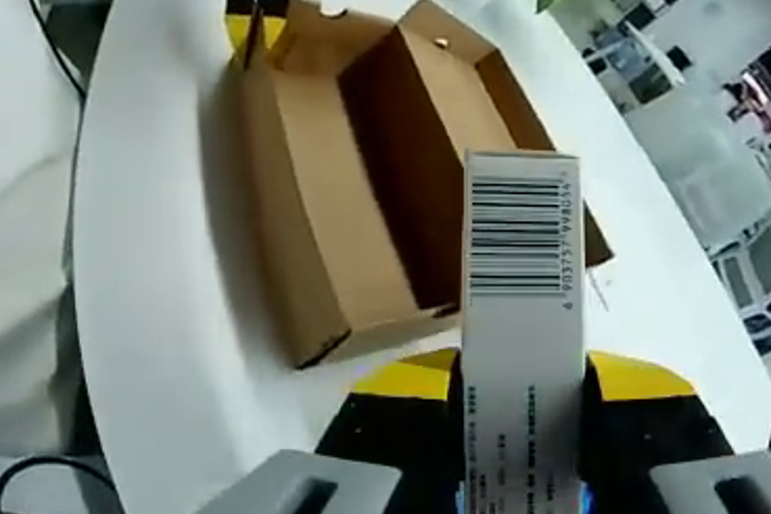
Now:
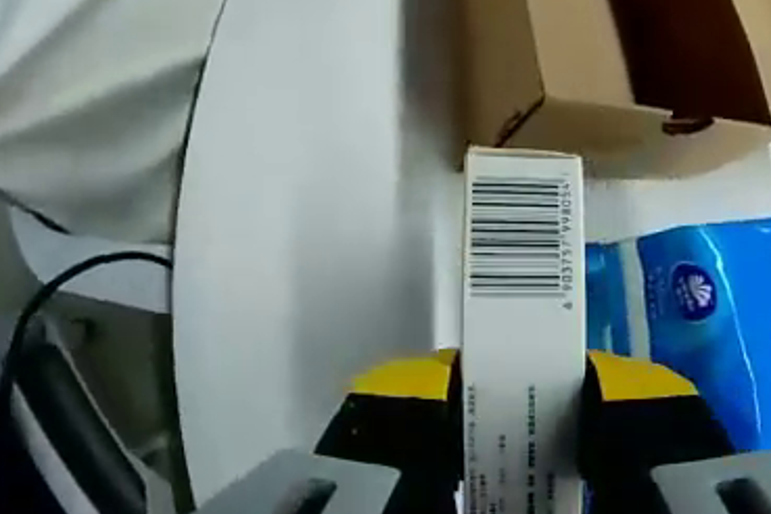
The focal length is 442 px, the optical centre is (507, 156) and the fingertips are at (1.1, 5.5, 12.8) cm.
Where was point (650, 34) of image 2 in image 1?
[409, 211]
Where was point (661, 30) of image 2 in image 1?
[417, 207]
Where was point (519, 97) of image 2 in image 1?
[325, 316]
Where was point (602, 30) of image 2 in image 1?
[372, 219]
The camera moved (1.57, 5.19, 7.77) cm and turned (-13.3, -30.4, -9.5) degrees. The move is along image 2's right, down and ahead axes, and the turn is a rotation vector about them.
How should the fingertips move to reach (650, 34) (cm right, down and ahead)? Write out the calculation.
Match in image 1: (409, 211)
Lens distortion: too large to triangulate
Depth by eye ≈ 31.8 cm
Right of the camera ≈ 11.0 cm
Down from the camera ≈ -9.4 cm
Offset = (right, down, depth) - fingertips = (11.0, -9.4, 31.8) - (1.1, 5.5, 12.8) = (9.9, -14.9, 19.0) cm
Between the fingers? no
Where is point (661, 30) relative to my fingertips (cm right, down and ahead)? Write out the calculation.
Match in image 1: (417, 207)
Lens distortion: too large to triangulate
Depth by eye ≈ 31.0 cm
Right of the camera ≈ 11.6 cm
Down from the camera ≈ -9.5 cm
Offset = (right, down, depth) - fingertips = (11.6, -9.5, 31.0) - (1.1, 5.5, 12.8) = (10.5, -15.0, 18.2) cm
Between the fingers? no
